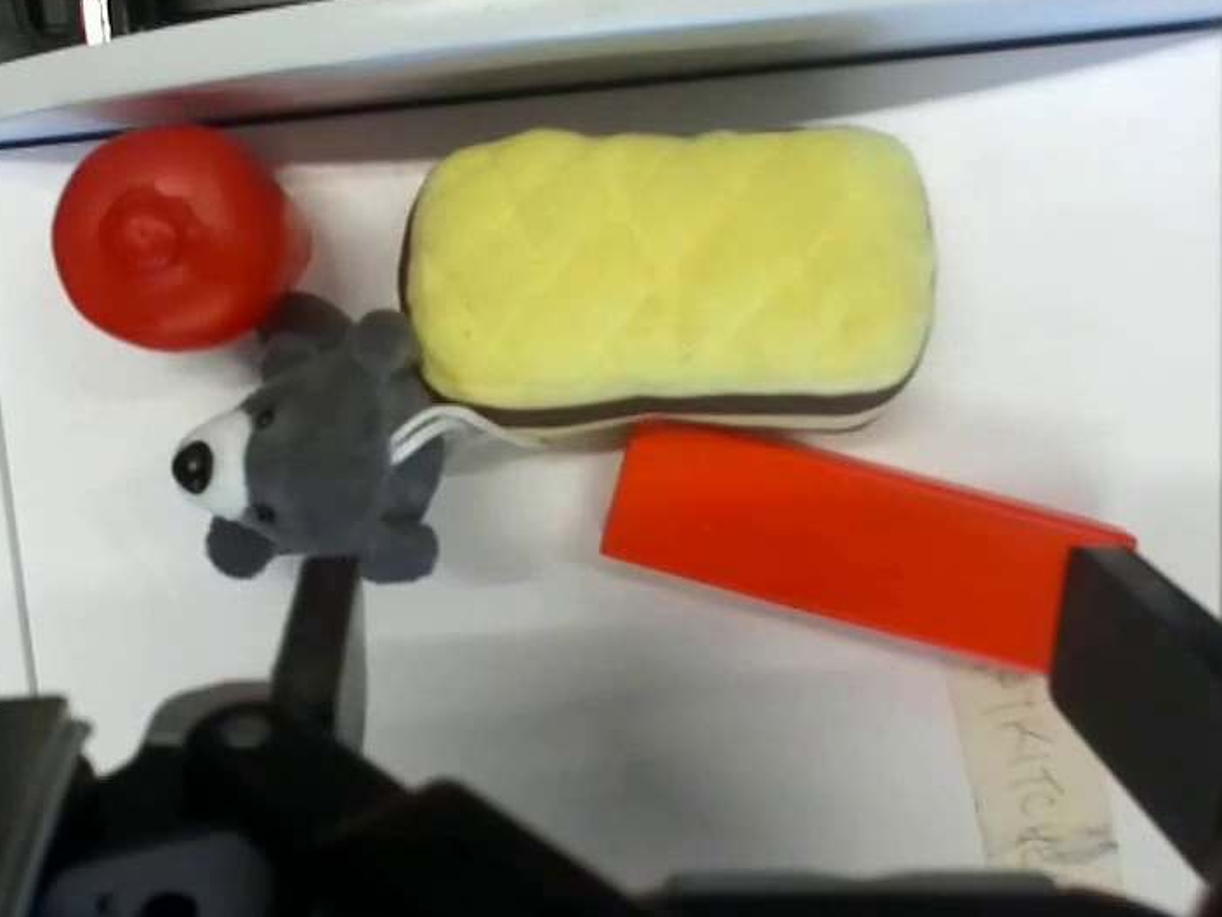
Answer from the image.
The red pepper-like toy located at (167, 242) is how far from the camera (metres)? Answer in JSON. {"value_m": 0.207}
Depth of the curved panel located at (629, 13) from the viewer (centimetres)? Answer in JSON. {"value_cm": 18.9}
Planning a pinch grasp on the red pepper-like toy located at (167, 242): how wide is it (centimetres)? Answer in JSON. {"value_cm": 3.9}
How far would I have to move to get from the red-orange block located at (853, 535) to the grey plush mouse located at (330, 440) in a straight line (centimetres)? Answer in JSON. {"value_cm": 9.8}
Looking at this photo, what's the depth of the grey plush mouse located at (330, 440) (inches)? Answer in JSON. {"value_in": 8.1}
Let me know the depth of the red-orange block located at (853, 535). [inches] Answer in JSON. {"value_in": 9.2}
